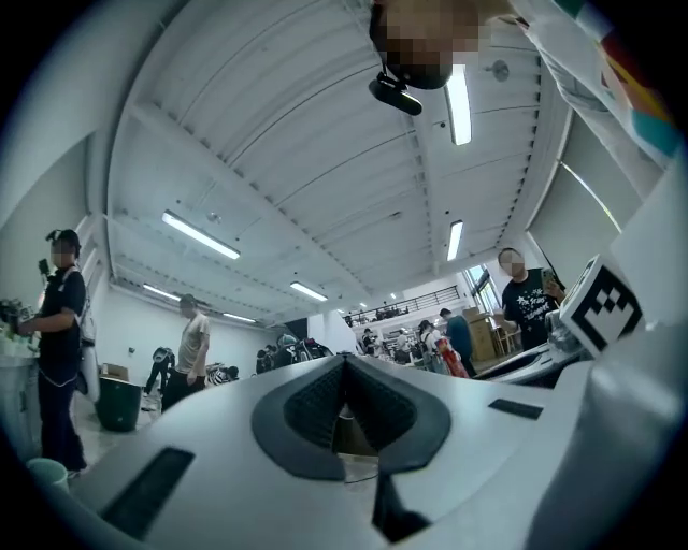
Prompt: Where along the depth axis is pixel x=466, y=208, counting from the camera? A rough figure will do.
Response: 222 centimetres

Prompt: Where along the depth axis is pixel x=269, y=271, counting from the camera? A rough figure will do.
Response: 326 centimetres

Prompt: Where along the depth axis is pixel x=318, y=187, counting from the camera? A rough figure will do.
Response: 178 centimetres

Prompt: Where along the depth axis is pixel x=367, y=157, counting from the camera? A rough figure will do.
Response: 151 centimetres

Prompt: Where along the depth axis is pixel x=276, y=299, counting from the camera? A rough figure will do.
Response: 449 centimetres

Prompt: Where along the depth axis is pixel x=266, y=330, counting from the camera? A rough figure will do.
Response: 578 centimetres

